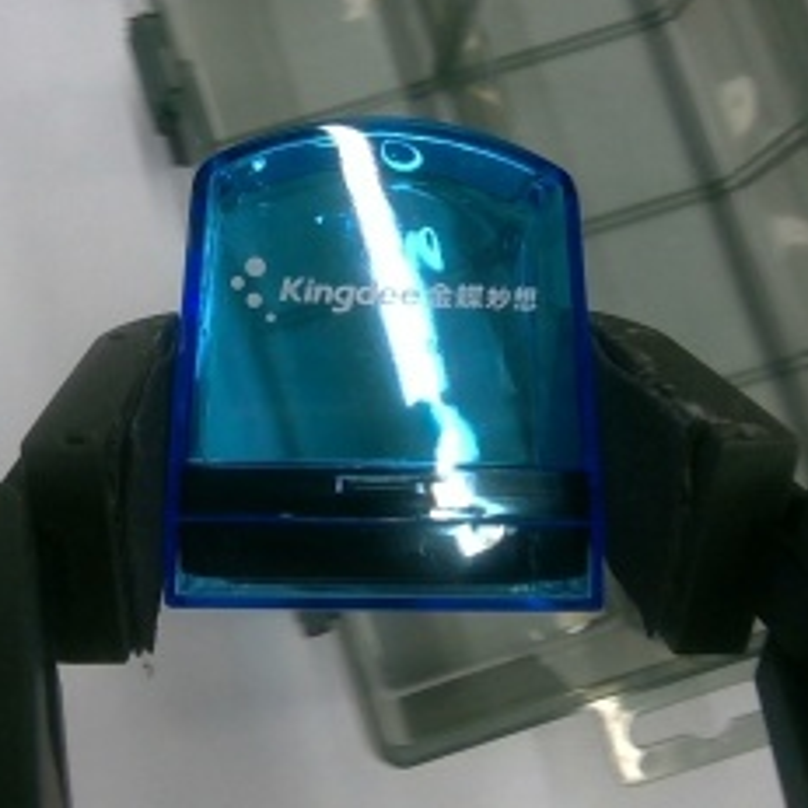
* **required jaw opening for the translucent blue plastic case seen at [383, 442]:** 4.4 cm.
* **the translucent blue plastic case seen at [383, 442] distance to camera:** 7.8 cm.
